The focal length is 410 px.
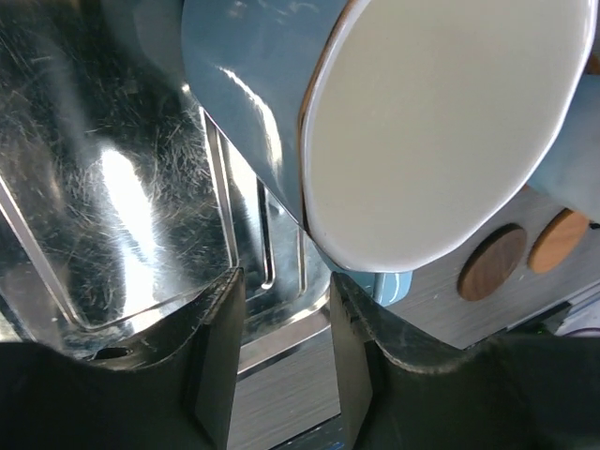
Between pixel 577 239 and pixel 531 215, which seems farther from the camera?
pixel 577 239

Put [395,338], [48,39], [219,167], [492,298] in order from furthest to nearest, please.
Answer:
[492,298] → [219,167] → [48,39] → [395,338]

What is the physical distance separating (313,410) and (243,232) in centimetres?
23.7

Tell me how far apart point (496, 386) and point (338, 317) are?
0.267 feet

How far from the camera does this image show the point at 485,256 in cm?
38.1

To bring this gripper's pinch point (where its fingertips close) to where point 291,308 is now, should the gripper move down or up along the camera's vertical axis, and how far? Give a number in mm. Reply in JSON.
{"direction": "down", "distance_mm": 39}

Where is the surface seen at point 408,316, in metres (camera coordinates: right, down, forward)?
(0.101, 0.085, 0.379)

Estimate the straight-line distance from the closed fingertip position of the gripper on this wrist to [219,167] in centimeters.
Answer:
7.2

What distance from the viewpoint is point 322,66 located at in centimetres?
7.0

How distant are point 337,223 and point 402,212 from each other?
26mm

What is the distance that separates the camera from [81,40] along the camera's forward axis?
0.139 meters

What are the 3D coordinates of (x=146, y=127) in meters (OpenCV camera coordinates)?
(-0.063, -0.040, 0.166)

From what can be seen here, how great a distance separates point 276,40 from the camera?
3.27 inches

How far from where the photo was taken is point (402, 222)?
0.109 m

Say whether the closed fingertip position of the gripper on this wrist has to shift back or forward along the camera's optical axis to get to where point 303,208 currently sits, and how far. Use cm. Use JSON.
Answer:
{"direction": "back", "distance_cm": 6.5}

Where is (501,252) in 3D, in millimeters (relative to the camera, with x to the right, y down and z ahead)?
(194, 27, 392)

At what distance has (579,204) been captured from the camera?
10.48 inches

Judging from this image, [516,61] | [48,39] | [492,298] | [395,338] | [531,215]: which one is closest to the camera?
[395,338]

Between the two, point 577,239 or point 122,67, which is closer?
point 122,67

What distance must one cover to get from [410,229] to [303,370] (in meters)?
0.255

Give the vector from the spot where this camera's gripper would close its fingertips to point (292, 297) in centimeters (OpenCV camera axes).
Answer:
(0.0, 3.0, 12.5)

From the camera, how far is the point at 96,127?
0.510 feet

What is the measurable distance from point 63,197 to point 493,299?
452 mm

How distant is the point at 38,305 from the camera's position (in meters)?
0.182

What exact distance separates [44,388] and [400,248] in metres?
0.087

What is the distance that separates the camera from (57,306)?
7.38 inches
